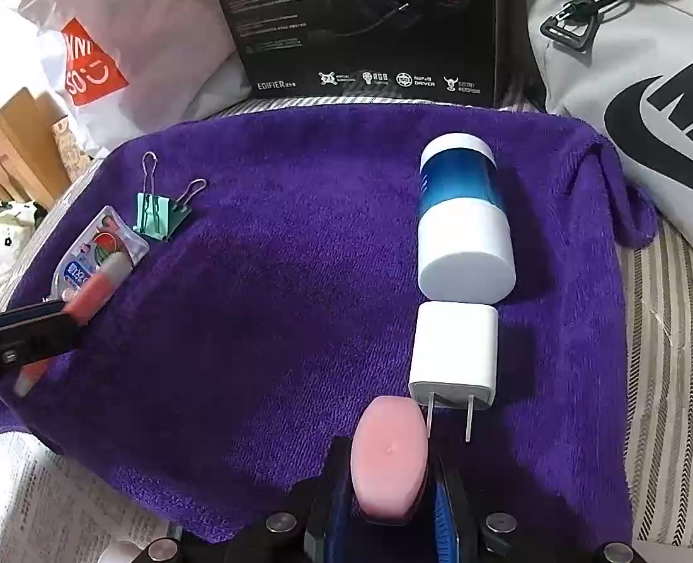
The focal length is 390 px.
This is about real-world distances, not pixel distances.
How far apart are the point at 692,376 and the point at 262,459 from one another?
7.06 inches

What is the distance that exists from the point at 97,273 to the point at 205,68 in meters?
0.225

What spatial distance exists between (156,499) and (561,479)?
0.123 metres

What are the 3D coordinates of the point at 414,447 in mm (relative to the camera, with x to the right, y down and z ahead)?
(17, 42, 90)

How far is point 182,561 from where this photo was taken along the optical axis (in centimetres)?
5.8

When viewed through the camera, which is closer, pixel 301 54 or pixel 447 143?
pixel 447 143

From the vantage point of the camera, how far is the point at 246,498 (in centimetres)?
12.2

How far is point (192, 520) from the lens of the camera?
9.0 centimetres

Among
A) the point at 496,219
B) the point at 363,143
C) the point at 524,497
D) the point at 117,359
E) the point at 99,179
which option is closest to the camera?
the point at 524,497

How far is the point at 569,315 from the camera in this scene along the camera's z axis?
122 millimetres

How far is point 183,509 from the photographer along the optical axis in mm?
92

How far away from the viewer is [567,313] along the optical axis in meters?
0.125

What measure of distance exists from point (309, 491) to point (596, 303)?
0.343 ft

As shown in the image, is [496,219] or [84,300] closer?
[496,219]

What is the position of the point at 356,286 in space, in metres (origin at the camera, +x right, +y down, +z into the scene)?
(0.004, 0.002, 0.165)

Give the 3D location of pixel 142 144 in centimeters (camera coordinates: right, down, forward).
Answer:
(-16.0, -11.3, 26.1)

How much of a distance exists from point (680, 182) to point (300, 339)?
186 mm

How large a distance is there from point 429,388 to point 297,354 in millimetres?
61

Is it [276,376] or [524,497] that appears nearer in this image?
[524,497]

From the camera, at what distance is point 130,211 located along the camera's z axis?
0.254 m

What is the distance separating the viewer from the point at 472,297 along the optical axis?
138 millimetres

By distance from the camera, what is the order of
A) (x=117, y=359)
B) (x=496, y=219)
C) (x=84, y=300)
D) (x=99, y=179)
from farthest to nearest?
(x=99, y=179) > (x=117, y=359) > (x=84, y=300) > (x=496, y=219)

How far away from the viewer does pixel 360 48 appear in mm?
249
